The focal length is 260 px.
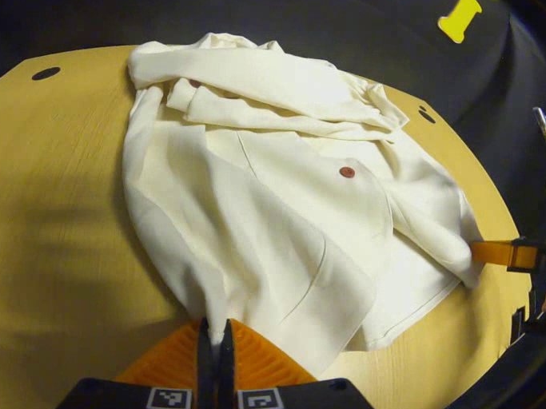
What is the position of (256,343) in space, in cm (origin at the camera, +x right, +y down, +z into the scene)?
(-0.5, 7.6, 10.7)

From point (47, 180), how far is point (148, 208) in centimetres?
11.7

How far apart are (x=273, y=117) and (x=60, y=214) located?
0.779 feet

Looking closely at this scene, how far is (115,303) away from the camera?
0.13 meters

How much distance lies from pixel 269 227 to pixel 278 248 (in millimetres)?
19

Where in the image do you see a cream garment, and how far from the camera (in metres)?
(265,196), 0.190 metres

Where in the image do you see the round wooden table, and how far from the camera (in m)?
(10, 220), 0.127 m

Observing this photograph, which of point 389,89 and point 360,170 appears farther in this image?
point 389,89

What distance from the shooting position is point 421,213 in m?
0.23

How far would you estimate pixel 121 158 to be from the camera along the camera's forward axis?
0.20 m

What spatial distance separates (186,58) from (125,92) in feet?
0.33

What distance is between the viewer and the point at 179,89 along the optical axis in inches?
9.00

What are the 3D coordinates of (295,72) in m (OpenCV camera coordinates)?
(0.040, -0.200, 0.303)

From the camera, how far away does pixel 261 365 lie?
87 mm

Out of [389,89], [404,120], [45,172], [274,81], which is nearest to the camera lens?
[45,172]

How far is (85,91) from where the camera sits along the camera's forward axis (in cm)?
25.1

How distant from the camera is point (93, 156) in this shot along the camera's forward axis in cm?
19.2

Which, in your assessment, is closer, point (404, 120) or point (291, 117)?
point (291, 117)

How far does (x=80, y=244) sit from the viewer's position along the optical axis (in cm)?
14.1
